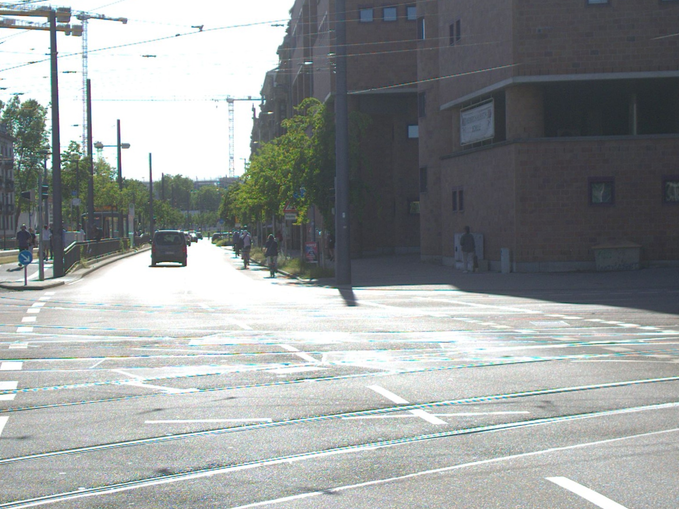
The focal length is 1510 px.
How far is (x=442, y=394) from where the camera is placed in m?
14.2

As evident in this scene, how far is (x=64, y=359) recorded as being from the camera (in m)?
18.9

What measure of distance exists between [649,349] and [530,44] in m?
33.5

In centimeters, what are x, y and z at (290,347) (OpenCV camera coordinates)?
(-65, 122, 1997)

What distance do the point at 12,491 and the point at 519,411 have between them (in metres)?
5.12

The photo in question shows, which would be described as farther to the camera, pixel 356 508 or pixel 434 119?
pixel 434 119

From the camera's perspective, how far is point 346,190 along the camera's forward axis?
2166 inches

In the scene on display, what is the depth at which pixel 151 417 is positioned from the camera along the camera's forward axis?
1290 centimetres

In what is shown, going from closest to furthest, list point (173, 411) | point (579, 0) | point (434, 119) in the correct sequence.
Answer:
point (173, 411) < point (579, 0) < point (434, 119)

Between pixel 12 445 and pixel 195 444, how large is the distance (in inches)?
54.3

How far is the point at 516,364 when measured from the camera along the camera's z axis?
17.3 m

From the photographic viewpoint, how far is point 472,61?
194 ft

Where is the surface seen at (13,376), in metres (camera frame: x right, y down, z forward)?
(-3.66, 1.36, 16.90)

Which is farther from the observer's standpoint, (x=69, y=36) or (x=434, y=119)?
(x=434, y=119)

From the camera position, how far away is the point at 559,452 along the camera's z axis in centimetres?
1052

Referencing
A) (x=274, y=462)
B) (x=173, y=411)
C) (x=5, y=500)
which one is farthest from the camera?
(x=173, y=411)

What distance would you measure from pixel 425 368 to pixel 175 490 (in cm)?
787

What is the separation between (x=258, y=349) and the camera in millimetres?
19785

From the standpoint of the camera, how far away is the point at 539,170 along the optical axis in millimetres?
51008

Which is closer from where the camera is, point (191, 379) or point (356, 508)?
point (356, 508)

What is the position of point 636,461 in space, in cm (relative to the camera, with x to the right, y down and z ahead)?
(193, 133, 986)

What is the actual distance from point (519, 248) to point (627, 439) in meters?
40.8

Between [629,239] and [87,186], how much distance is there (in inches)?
1091
